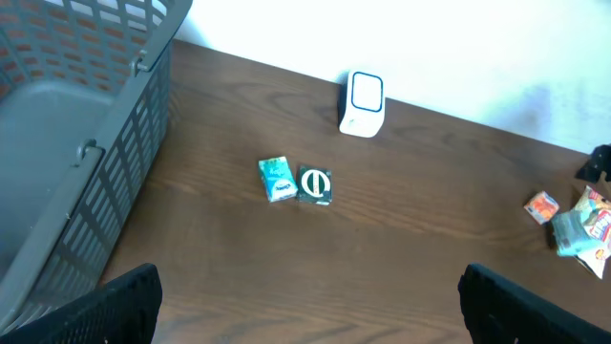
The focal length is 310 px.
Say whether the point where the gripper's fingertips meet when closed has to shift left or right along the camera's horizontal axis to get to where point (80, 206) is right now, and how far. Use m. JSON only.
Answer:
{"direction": "left", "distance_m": 0.196}

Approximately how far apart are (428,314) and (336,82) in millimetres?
537

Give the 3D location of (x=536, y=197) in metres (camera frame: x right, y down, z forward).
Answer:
(0.549, 0.059, 0.738)

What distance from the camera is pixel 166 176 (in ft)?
1.74

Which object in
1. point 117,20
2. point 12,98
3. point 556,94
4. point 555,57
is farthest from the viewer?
point 556,94

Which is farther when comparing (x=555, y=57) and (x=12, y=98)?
(x=555, y=57)

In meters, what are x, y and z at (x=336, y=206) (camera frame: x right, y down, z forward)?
(0.056, 0.066, 0.596)

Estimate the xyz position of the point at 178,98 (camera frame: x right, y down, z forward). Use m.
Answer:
(-0.255, -0.145, 0.608)

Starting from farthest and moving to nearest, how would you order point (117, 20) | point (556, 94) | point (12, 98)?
point (556, 94) → point (12, 98) → point (117, 20)

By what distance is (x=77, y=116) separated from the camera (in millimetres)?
528

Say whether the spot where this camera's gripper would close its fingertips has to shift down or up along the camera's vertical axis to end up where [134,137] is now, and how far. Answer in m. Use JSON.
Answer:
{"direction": "up", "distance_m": 0.074}

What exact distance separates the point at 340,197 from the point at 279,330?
26.0 cm

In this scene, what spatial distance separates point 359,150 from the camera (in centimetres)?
67.8

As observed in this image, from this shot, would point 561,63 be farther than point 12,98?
Yes

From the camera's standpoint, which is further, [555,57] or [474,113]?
[474,113]

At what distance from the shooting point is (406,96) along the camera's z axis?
2.573 feet

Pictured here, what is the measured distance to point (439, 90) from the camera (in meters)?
0.76

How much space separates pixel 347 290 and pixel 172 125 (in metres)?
0.43

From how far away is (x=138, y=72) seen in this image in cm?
29.9

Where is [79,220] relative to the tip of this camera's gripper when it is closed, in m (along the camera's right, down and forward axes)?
(-0.203, 0.009, 0.180)

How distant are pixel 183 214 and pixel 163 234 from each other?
0.04m

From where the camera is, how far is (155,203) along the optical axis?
502mm

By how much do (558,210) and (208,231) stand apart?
0.83 m

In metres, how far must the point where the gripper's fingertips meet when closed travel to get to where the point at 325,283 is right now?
0.45

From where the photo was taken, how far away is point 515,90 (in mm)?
741

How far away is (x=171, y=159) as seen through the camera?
546 mm

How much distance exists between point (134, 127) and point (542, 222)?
858 mm
